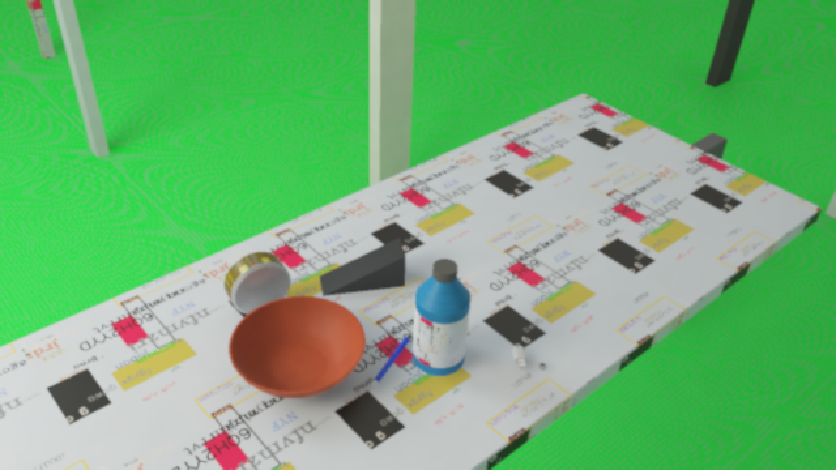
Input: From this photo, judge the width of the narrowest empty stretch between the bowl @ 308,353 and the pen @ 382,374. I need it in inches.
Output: 1.2
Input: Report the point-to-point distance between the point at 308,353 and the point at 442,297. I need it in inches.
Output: 8.1
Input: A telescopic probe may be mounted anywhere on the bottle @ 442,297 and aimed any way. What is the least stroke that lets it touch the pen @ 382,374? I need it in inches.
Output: 0.5
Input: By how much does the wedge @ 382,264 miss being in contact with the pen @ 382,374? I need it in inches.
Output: 3.9
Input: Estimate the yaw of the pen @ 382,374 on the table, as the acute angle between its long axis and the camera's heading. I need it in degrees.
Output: 25
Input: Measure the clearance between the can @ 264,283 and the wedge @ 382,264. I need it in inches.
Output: 2.1
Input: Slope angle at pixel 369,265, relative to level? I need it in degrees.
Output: 25
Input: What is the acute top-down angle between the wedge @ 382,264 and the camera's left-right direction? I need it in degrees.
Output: 12
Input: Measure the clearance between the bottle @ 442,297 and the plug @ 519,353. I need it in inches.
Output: 2.5
